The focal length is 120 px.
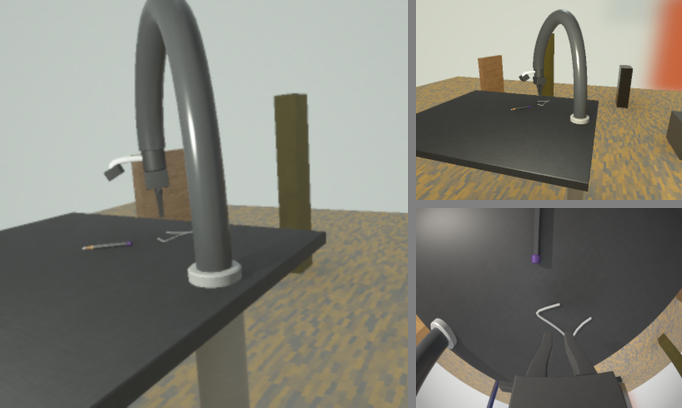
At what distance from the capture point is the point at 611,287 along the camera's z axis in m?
0.157

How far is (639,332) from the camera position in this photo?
0.198 m

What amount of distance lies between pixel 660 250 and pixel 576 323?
0.208 meters

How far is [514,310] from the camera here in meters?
0.182

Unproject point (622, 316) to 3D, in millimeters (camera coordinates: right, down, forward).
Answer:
(131, 14, 180)

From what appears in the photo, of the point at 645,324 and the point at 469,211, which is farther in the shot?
the point at 645,324

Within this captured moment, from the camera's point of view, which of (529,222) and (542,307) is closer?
(529,222)

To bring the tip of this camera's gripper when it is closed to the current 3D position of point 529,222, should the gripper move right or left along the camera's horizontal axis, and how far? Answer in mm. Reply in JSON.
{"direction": "left", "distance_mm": 37}

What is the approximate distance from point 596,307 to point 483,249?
19.2 centimetres

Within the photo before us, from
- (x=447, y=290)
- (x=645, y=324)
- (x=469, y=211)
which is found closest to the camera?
(x=469, y=211)

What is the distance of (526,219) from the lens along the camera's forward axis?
0.119 metres

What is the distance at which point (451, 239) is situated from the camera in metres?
0.124

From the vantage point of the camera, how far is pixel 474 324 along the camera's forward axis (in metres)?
0.201

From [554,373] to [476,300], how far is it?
9.53 inches

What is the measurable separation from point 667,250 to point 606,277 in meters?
0.151

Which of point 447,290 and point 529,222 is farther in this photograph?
point 447,290

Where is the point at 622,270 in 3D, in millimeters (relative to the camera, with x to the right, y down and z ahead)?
(109, -56, 144)

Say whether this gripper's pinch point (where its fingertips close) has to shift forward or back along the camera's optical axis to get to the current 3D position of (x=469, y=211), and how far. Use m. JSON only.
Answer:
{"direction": "back", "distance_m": 0.027}

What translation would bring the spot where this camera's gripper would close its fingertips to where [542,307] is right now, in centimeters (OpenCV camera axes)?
(-2.1, -3.3, 4.6)

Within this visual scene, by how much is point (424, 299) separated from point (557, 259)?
0.338 metres

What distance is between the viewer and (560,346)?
0.216 meters

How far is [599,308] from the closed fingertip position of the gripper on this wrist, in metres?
0.088

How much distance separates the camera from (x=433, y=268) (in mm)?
144

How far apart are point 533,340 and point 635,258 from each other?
22.4 cm

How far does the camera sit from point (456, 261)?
143 millimetres

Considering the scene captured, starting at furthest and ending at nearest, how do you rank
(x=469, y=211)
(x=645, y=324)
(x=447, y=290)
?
1. (x=645, y=324)
2. (x=447, y=290)
3. (x=469, y=211)

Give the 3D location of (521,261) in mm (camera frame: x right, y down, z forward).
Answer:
(-37, -62, 146)
